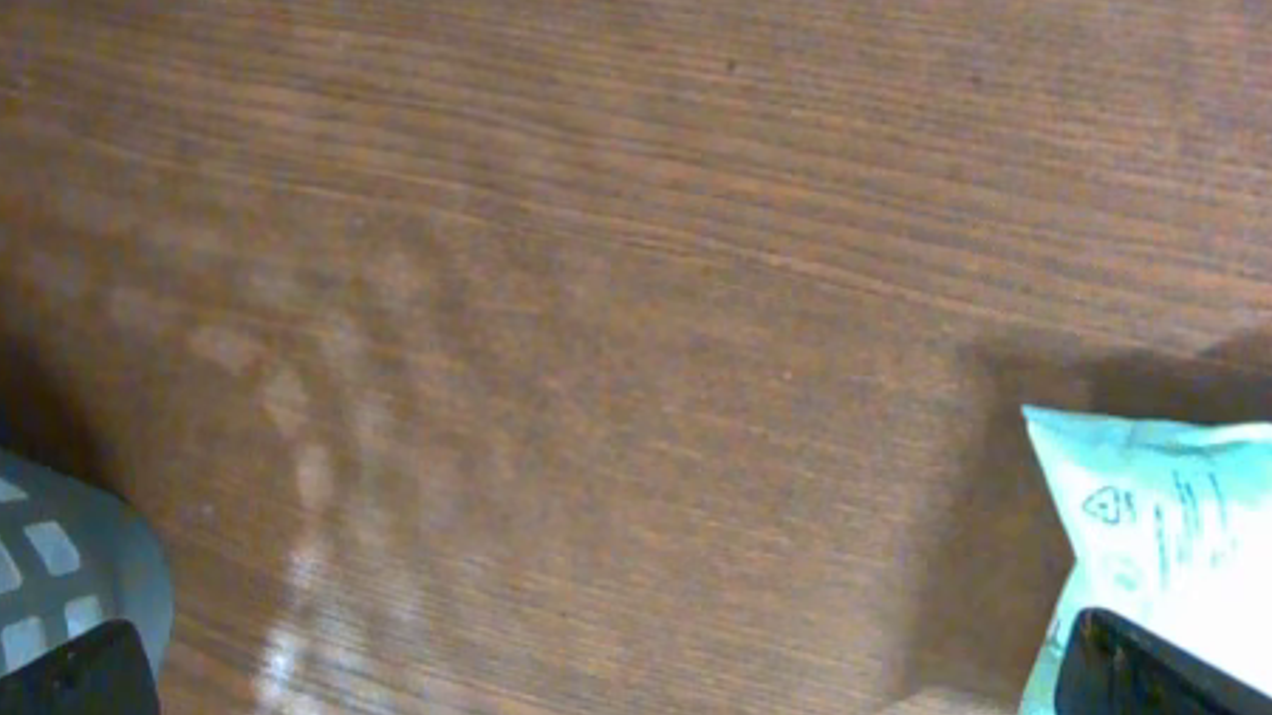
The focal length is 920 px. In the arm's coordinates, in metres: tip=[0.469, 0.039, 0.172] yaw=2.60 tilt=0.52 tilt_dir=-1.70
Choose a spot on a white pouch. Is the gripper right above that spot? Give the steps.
White pouch: pixel (1228, 521)
Where the gripper would land: (745, 468)
Gap right in the image ≈ 0.113 m
Gap up in the image ≈ -0.005 m
Image right, in the arm's axes = (cos(yaw), sin(yaw)) = (cos(2.60), sin(2.60)) = (-0.857, 0.516)
Image up, in the arm's axes = (-sin(yaw), cos(yaw)) = (-0.516, -0.857)
Move = gap right × image right + gap up × image up = 0.113 × (-0.857, 0.516) + (-0.005) × (-0.516, -0.857) = (-0.094, 0.063) m
New position = tip + move = (0.469, 0.039) + (-0.094, 0.063) = (0.375, 0.102) m
Distance to move = √((-0.094)² + 0.063²) = 0.113 m
Lined up (within 0.02 m)? 0.113 ≥ 0.02, so no
